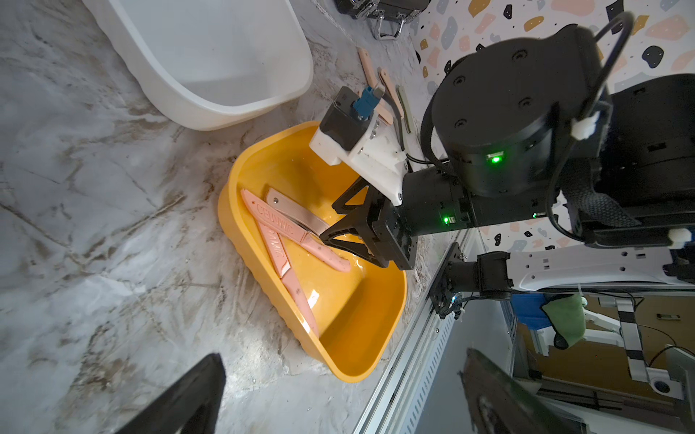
i need the depth for the point at (96, 251)
Use centimetres. Round it.
about 17 centimeters

Work out whether the point at (208, 293) or the point at (399, 394) is the more distant one.
the point at (399, 394)

Tell me if the point at (476, 103) is farther away than the point at (502, 33). Yes or no?
no

